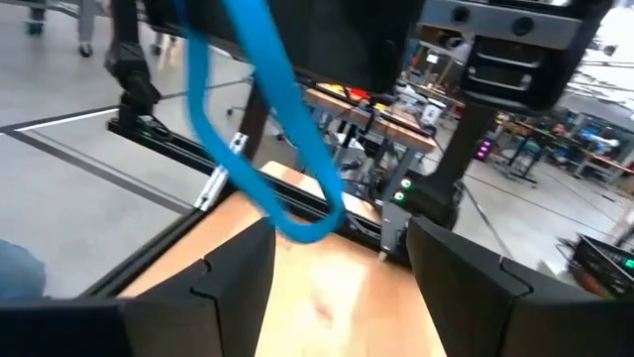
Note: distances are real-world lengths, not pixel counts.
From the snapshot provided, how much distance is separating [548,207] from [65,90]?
5.702 metres

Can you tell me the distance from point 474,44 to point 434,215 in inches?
18.24

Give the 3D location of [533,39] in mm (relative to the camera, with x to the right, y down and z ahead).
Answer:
(73, -46, 107)

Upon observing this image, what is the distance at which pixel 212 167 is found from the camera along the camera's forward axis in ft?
2.058

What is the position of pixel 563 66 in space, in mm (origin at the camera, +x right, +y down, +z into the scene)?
(86, -38, 110)

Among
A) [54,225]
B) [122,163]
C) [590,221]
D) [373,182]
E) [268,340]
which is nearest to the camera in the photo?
[268,340]

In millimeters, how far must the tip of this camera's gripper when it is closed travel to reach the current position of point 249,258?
43

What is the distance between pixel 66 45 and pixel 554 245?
5.806 m

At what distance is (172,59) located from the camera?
168.14 inches

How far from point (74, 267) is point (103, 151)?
102.6 cm

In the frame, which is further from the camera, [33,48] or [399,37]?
[33,48]

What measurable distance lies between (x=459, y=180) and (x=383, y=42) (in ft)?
1.549

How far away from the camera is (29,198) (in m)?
1.488

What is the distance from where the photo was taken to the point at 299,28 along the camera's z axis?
85mm

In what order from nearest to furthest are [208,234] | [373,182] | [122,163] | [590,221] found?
1. [208,234]
2. [122,163]
3. [373,182]
4. [590,221]

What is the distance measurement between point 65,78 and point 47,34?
1.403m

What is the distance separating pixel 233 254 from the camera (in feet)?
0.247

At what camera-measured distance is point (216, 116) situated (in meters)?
2.968

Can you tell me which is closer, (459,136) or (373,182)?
(459,136)

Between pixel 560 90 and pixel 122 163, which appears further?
pixel 122 163

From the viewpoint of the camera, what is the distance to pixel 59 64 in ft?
9.832

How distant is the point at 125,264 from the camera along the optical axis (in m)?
0.379

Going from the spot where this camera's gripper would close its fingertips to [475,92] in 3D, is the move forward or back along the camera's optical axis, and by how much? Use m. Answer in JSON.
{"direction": "forward", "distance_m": 0.018}

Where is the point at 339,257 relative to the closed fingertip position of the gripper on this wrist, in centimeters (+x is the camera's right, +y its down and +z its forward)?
(3.0, 11.8, 44.1)

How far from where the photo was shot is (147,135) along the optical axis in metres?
0.626

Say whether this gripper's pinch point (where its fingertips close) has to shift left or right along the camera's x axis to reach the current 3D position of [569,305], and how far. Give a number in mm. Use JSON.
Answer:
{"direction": "right", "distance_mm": 29}

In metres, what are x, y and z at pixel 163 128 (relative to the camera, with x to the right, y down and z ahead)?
(-0.310, -0.100, 0.656)
